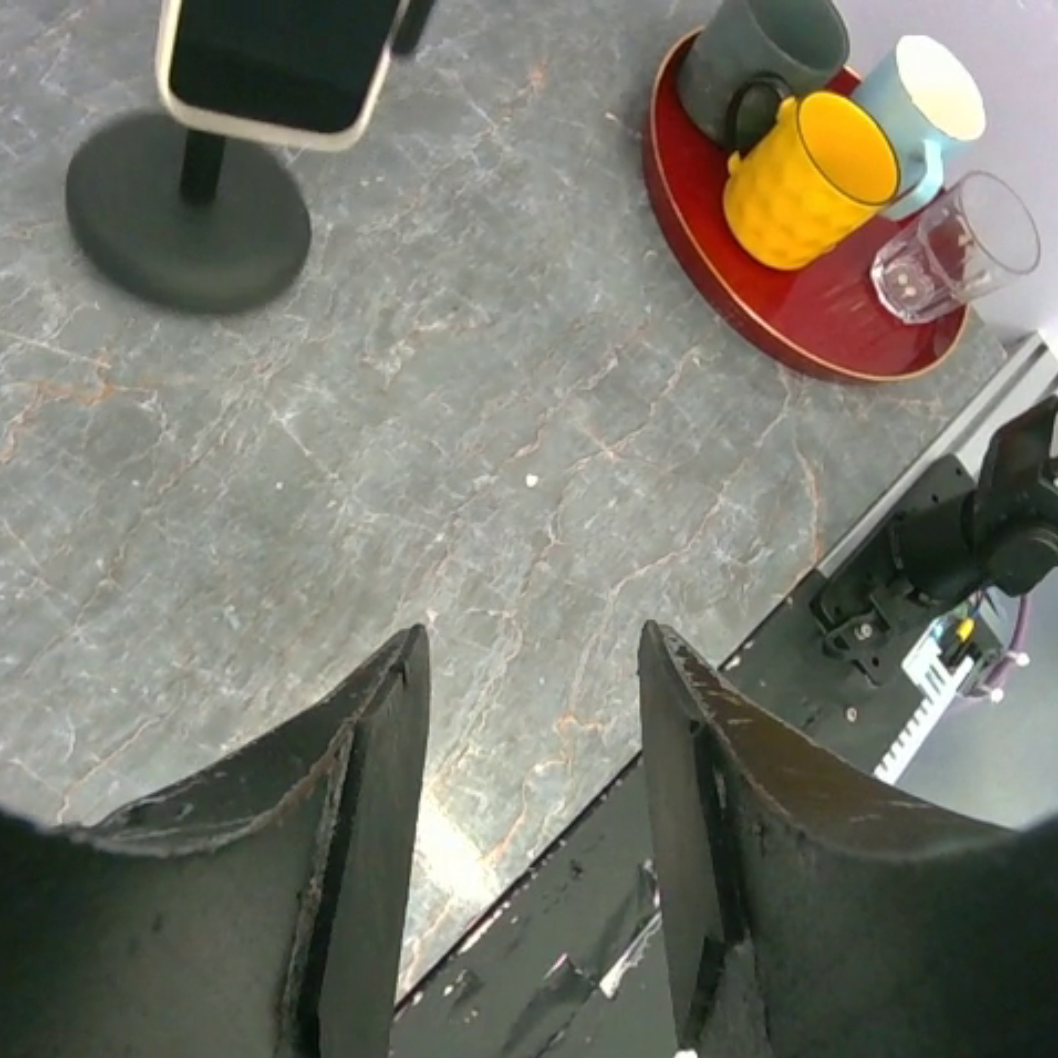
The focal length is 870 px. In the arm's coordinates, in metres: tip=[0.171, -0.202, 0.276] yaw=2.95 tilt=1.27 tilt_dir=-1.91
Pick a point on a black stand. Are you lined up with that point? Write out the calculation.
Black stand: at (180, 244)
Spot straight below the gripper: (275, 775)
Offset right in the picture ≈ -0.072 m
Offset up in the picture ≈ 0.239 m
Picture right, in the arm's axes = (cos(yaw), sin(yaw)) = (cos(2.95), sin(2.95)) = (-0.982, 0.190)
Picture up, in the arm's axes = (-sin(yaw), cos(yaw)) = (-0.190, -0.982)
Move = offset right · picture right + offset up · picture up = -0.072 · (-0.982, 0.190) + 0.239 · (-0.190, -0.982) = (0.025, -0.248) m
Goal = tip + move = (0.171, -0.202) + (0.025, -0.248) = (0.196, -0.450) m
Length of the move = √(0.025² + (-0.248)²) = 0.249 m
Lined up (within 0.02 m)? 0.249 ≥ 0.02, so no
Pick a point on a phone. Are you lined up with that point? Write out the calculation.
Phone: at (277, 71)
Spot straight below the gripper: (275, 775)
Offset right in the picture ≈ -0.047 m
Offset up in the picture ≈ 0.229 m
Picture right, in the arm's axes = (cos(yaw), sin(yaw)) = (cos(2.95), sin(2.95)) = (-0.982, 0.190)
Picture up, in the arm's axes = (-sin(yaw), cos(yaw)) = (-0.190, -0.982)
Move = offset right · picture right + offset up · picture up = -0.047 · (-0.982, 0.190) + 0.229 · (-0.190, -0.982) = (0.003, -0.234) m
Goal = tip + move = (0.171, -0.202) + (0.003, -0.234) = (0.174, -0.436) m
Length of the move = √(0.003² + (-0.234)²) = 0.234 m
Lined up (within 0.02 m)? 0.234 ≥ 0.02, so no
